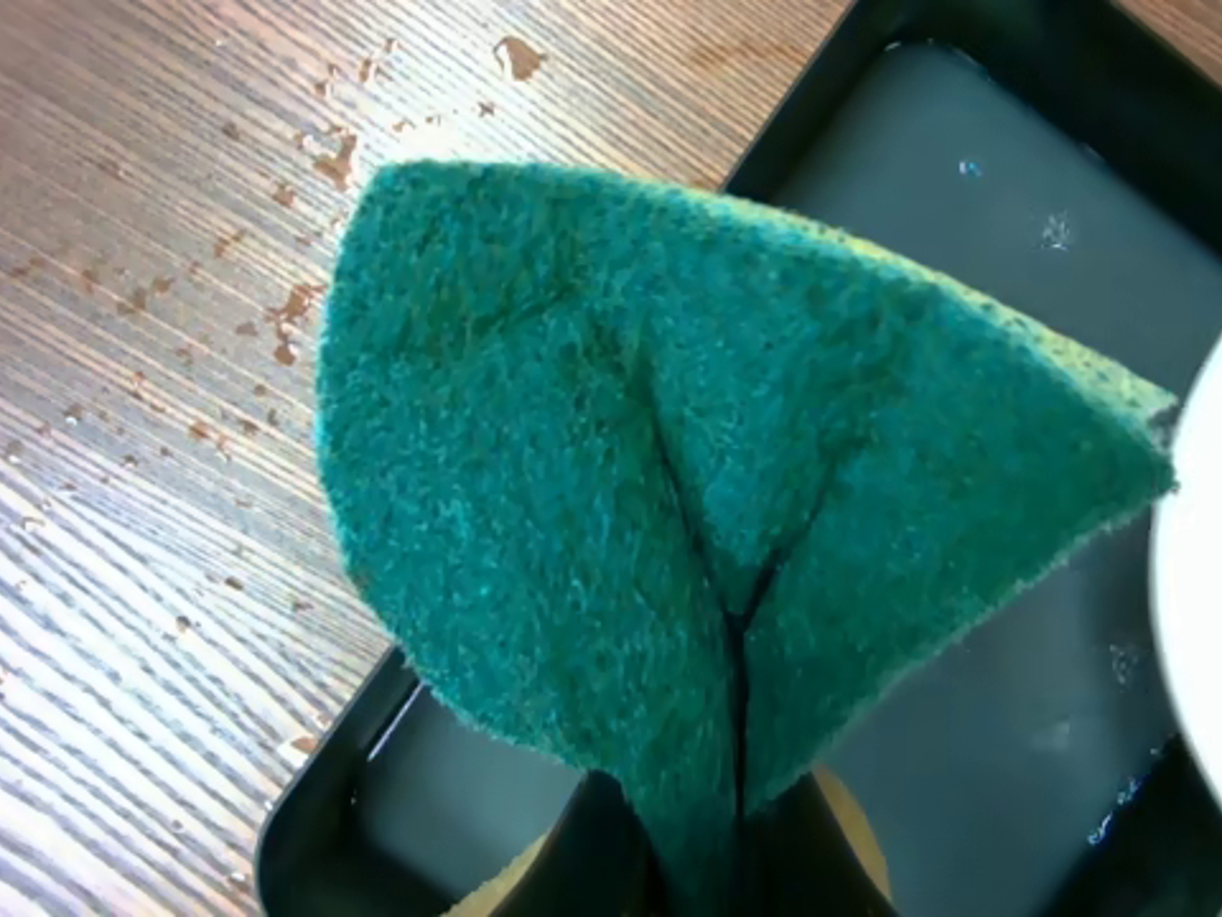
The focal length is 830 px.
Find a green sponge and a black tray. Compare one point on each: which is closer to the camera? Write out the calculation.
Green sponge: at (711, 454), depth ≈ 7.4 cm
Black tray: at (1055, 166), depth ≈ 21.7 cm
Depths: 7.4 < 21.7
Closer to the camera: green sponge
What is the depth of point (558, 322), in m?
0.07
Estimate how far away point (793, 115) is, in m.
0.19
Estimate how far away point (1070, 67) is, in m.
0.20
